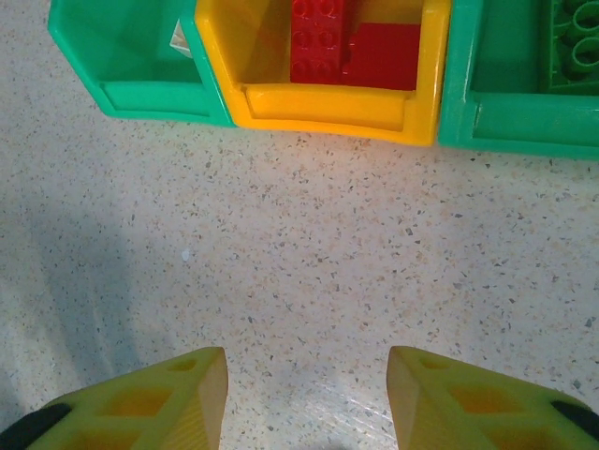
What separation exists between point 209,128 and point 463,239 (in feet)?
0.636

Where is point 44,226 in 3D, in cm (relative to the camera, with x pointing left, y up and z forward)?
(24.8, 0.2, 35.1)

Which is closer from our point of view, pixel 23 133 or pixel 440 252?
pixel 440 252

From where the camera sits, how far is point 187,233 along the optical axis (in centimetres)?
28.2

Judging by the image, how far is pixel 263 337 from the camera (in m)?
0.253

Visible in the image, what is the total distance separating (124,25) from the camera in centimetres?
26.7

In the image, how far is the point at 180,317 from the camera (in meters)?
0.282

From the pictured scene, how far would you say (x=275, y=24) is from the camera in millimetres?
228

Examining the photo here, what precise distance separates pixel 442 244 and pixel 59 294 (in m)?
0.338

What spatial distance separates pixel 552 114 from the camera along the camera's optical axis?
15.1 cm

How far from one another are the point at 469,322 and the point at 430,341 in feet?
0.080

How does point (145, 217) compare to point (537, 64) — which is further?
point (145, 217)

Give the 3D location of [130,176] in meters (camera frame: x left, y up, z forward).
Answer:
(0.144, 0.044, 0.307)

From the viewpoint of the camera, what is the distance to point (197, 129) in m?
0.281

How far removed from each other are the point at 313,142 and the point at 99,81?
15.8 cm

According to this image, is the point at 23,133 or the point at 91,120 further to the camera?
the point at 23,133

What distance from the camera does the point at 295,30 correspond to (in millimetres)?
210

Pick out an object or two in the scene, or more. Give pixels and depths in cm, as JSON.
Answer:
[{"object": "green lego", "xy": [576, 42], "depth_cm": 16.7}, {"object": "yellow bin", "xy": [328, 103], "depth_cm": 19.2}]
